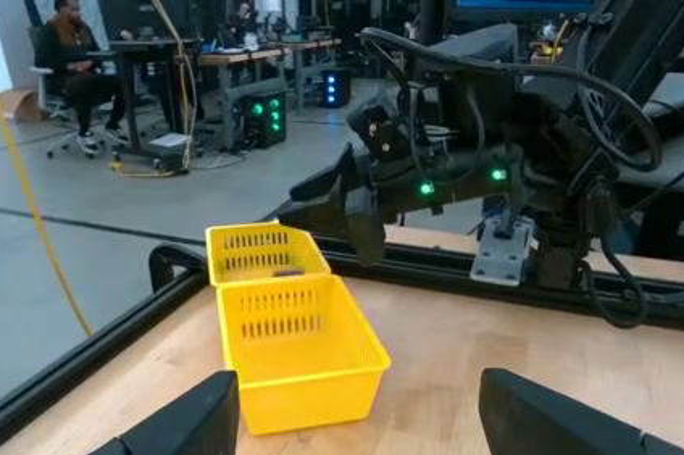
How far ahead of the fingertips, in the direction they point, is the yellow bin located at 302,349, in centimetres? Format: JSON -> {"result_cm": 34.0}
In image terms, is the yellow bin located at 302,349 left of the end effector? Format: JSON -> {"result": true}
